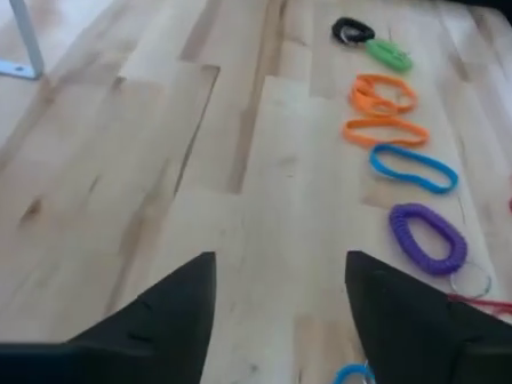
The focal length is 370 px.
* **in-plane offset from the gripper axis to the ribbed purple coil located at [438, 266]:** 10.9 cm to the right, then 6.4 cm down
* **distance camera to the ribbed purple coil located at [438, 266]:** 23.4 cm
